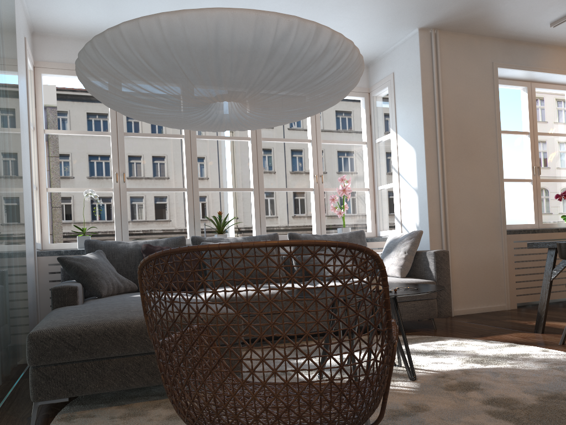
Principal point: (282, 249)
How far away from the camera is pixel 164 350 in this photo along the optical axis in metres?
1.31

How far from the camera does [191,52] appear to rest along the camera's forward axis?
1.98 m

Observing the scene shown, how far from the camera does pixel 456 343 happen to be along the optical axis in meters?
3.35

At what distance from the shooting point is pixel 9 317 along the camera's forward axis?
9.11 feet

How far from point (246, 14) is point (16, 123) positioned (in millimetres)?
2204

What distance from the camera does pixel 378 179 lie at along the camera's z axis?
59.9 feet

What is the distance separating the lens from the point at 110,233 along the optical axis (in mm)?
57892

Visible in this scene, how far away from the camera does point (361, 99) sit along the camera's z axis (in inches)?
1328

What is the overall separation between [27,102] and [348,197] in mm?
3104

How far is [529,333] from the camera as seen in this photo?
3.63m

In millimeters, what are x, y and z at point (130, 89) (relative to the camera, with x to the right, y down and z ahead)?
(-716, -746, 2289)

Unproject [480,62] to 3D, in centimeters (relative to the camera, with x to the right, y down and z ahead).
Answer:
(200, -189, 496)

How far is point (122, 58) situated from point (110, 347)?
1.26 meters

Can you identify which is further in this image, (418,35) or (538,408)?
(418,35)

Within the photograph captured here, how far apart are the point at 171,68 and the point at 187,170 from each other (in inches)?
111

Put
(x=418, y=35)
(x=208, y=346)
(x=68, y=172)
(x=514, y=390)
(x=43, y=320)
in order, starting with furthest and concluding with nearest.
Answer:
(x=68, y=172)
(x=418, y=35)
(x=43, y=320)
(x=514, y=390)
(x=208, y=346)

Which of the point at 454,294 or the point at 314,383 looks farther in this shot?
the point at 454,294

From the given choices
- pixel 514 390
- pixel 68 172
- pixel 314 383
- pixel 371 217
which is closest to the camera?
pixel 314 383

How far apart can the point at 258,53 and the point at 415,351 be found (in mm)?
2104

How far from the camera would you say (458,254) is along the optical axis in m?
4.81

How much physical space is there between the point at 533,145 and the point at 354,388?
17.2ft

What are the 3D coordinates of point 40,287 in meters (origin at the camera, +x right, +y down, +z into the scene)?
(-2.03, 0.32, 4.08)

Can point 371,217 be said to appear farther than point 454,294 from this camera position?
Yes
